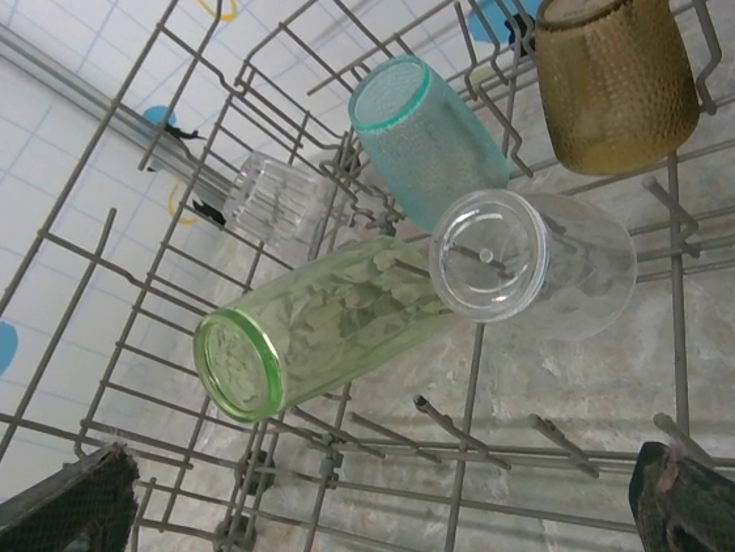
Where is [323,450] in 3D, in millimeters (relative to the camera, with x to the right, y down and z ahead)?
(-33, 130, 378)

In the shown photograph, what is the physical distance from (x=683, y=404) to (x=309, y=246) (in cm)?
29.0

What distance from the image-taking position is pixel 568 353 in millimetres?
297

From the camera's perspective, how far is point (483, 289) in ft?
0.682

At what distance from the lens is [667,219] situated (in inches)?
11.49

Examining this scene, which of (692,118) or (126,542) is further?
(692,118)

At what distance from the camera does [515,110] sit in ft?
1.447

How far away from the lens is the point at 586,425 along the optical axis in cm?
26.9

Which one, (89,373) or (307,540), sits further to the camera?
(89,373)

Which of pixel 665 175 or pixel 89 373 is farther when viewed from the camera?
pixel 89 373

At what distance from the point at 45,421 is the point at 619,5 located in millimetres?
773

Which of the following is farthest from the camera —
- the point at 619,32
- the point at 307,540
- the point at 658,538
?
the point at 307,540

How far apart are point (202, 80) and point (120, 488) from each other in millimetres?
676

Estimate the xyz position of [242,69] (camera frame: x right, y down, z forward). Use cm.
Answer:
(-13.5, -22.2, 55.6)

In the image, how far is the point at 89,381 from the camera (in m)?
0.720

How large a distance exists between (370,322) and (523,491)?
0.408 ft

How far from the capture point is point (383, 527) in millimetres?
329

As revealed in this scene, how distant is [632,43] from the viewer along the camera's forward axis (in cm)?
22.0

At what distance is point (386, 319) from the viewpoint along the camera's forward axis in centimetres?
28.9

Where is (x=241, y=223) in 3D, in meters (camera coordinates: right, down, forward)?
(-0.101, -0.042, 0.413)

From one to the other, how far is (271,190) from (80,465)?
0.339 metres

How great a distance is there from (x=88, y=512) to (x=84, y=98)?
2.650ft

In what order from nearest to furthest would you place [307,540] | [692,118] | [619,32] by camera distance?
[619,32]
[692,118]
[307,540]
